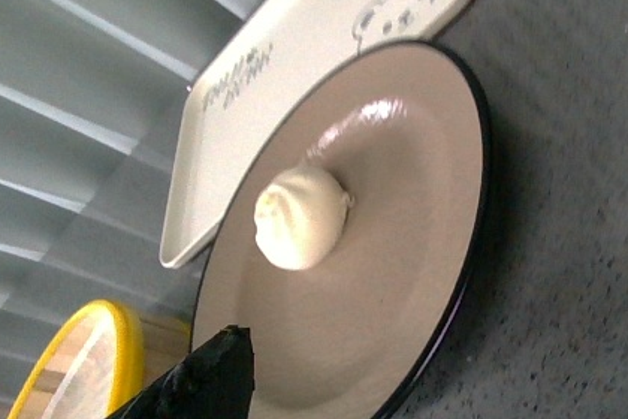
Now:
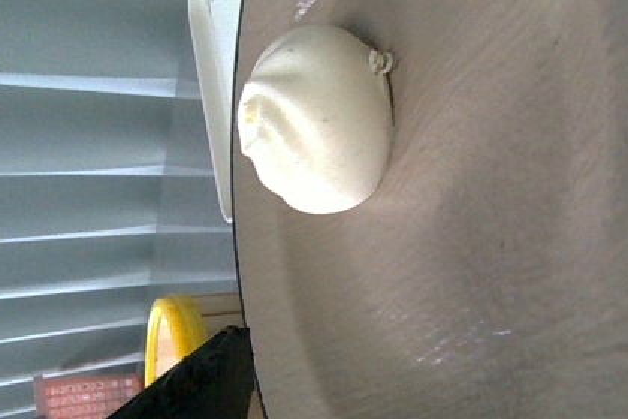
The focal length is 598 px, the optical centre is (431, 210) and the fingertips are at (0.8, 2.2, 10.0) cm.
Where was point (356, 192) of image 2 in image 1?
[309, 261]
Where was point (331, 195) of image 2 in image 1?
[296, 258]
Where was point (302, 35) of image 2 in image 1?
[312, 170]
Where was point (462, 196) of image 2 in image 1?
[368, 276]
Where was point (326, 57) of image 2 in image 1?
[322, 188]
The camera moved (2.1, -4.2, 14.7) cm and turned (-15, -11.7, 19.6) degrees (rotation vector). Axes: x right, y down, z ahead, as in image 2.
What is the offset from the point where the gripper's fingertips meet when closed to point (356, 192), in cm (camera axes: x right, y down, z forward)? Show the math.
Match in image 1: (309, 261)
Lens distortion: small
Without the rotation = (309, 261) rotated by (15, 11.7, -19.6) degrees = (428, 123)
Disparity in x = 428 − 356 = 72 px
Pixels from centre = 428 − 431 = -3 px
Depth = (focal length × move right − pixels from centre × move ahead) ÷ disparity = (598 × 2.1 − (-3) × 14.7) ÷ 72 = (1255.8 − (-44.1)) ÷ 72 = 1299.9 ÷ 72 = 18.1 cm
Right of the camera = (x − centre x) × depth ÷ focal length = (356 − 431) × 18.1 ÷ 598 = -2.3 cm
Down from the camera = (y − centre y) × depth ÷ focal length = (192 − 210) × 18.1 ÷ 598 = -0.5 cm
Offset = (right, down, depth) − fingertips = (-2.3, -0.5, 18.1) − (0.8, 2.2, 10.0) = (-3.1, -2.7, 8.1) cm
Would the fingertips close on that exact spot? no
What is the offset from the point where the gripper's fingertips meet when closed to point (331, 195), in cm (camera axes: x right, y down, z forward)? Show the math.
Match in image 1: (296, 258)
Lens distortion: small
Without the rotation = (296, 258) rotated by (15, 11.7, -19.6) degrees = (415, 125)
Disparity in x = 415 − 331 = 84 px
Pixels from centre = 415 − 431 = -16 px
Depth = (focal length × move right − pixels from centre × move ahead) ÷ disparity = (598 × 2.1 − (-16) × 14.7) ÷ 84 = (1255.8 − (-235.2)) ÷ 84 = 1491 ÷ 84 = 17.8 cm
Right of the camera = (x − centre x) × depth ÷ focal length = (331 − 431) × 17.8 ÷ 598 = -3.0 cm
Down from the camera = (y − centre y) × depth ÷ focal length = (195 − 210) × 17.8 ÷ 598 = -0.4 cm
Offset = (right, down, depth) − fingertips = (-3.0, -0.4, 17.8) − (0.8, 2.2, 10.0) = (-3.8, -2.6, 7.8) cm
Would the fingertips close on that exact spot? no
